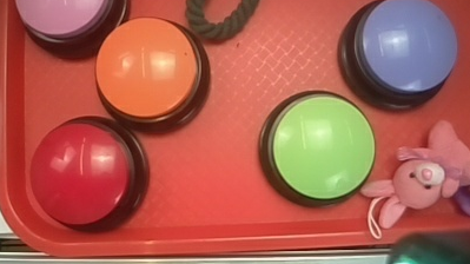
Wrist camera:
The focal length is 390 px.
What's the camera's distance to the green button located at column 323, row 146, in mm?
About 269 millimeters

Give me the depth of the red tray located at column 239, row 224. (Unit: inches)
About 11.6 inches

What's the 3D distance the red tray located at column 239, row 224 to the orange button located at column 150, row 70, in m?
About 0.130 meters

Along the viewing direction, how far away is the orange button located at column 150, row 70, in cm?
About 27.3 centimeters

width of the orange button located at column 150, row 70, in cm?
About 8.1 centimeters

